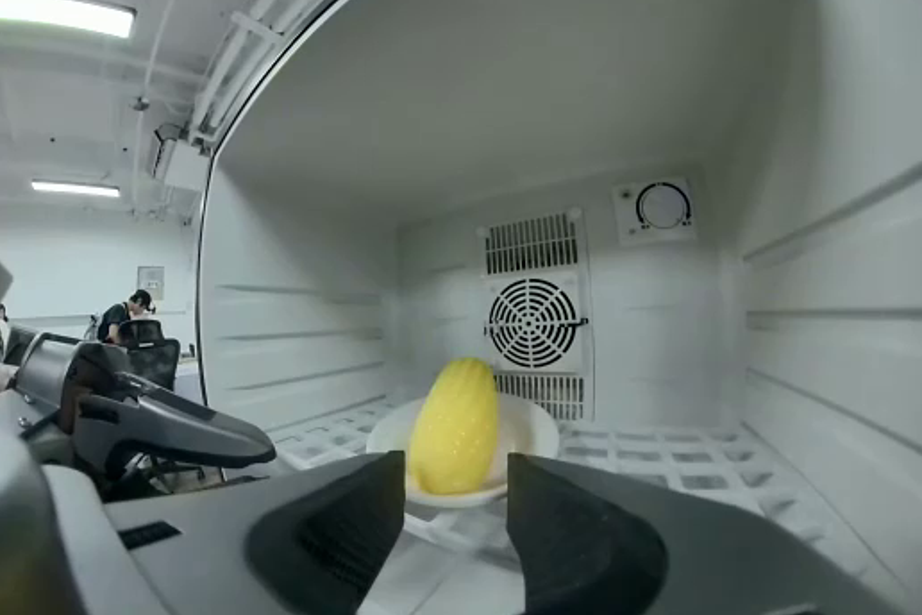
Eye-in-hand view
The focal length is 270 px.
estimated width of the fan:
8.1 centimeters
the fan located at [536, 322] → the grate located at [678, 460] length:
14.9 centimeters
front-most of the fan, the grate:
the grate
